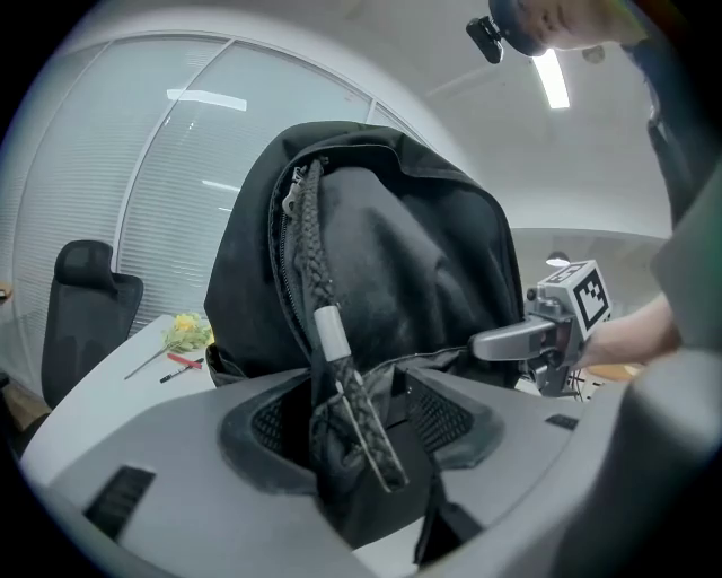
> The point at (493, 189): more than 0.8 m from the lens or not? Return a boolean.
True
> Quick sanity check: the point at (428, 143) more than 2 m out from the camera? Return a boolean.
False
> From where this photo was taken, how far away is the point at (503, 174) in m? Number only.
1.77
